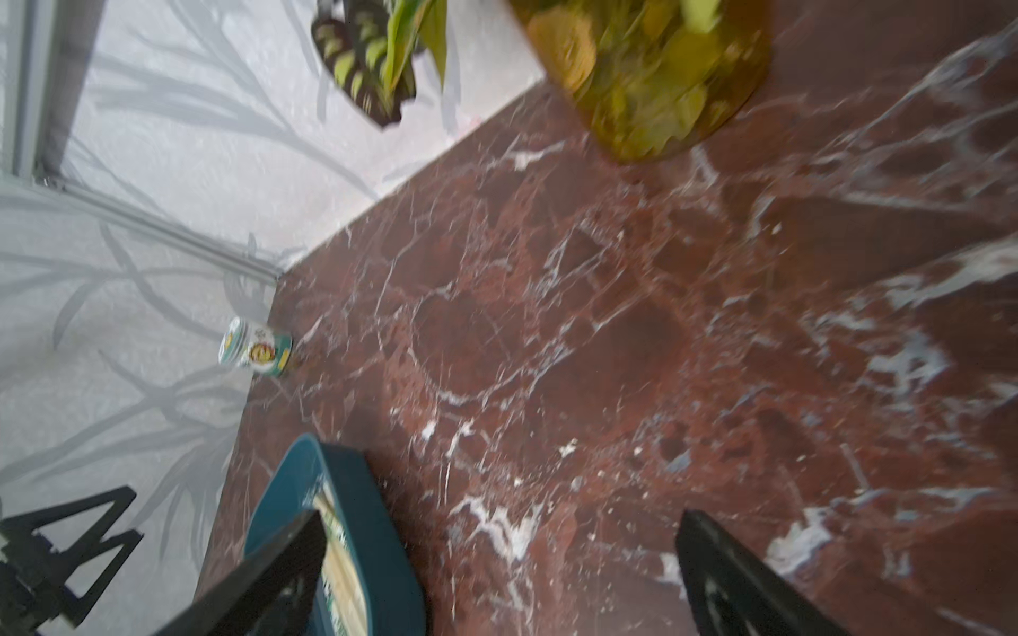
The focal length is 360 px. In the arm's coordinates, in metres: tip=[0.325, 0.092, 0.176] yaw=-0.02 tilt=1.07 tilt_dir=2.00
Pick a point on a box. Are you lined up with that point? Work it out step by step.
Box: at (380, 528)
Where the gripper would land if it went straight down: (678, 512)
Offset right in the image ≈ -0.248 m
Offset up in the image ≈ -0.016 m
Image right, in the arm's axes = (cos(yaw), sin(yaw)) = (cos(-0.02), sin(-0.02)) = (1.000, -0.020)
Image up, in the arm's axes = (-sin(yaw), cos(yaw)) = (0.020, 1.000)
Move = offset right · image right + offset up · image up = -0.248 · (1.000, -0.020) + (-0.016) · (0.020, 1.000) = (-0.248, -0.011) m
Goal = tip + move = (0.325, 0.092) + (-0.248, -0.011) = (0.077, 0.081) m
Distance to move = √((-0.248)² + (-0.011)²) = 0.248 m
Lined up (within 0.02 m)? 0.248 ≥ 0.02, so no
